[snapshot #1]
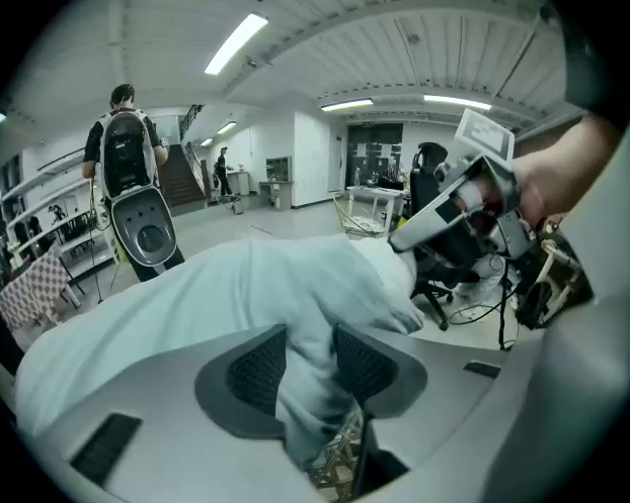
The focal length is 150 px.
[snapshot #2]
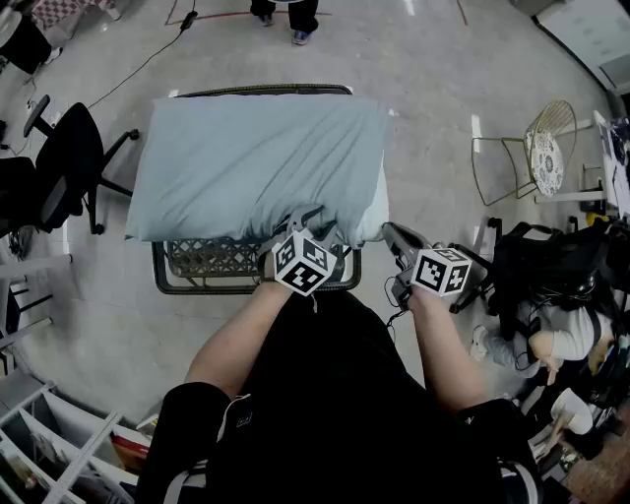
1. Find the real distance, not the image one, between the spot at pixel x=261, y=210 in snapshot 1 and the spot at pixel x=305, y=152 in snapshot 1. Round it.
6ft
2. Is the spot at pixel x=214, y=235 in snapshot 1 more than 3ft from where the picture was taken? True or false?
true
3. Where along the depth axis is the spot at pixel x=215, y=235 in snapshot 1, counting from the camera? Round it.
8ft
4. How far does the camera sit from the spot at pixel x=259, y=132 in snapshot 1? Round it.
11ft
